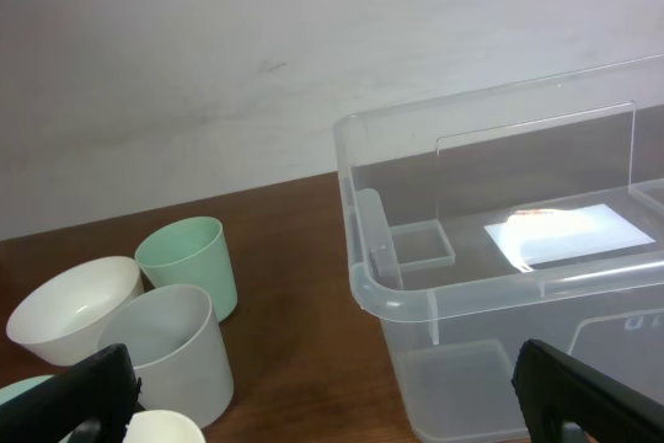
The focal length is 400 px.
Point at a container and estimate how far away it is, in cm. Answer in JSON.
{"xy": [531, 188], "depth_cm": 41.9}
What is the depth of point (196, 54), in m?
0.532
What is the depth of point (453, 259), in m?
0.382
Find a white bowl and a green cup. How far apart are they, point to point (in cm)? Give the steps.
White bowl: at (59, 319), depth ≈ 39.7 cm
Green cup: at (185, 262), depth ≈ 31.7 cm
Gap in the image plane ≈ 16.9 cm
Depth gap = 39.7 − 31.7 = 8.0 cm
Straight-line distance = √(gap in the image plane² + depth gap²) = √(16.9² + 8.0²) = 18.7 cm
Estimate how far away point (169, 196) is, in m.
0.622
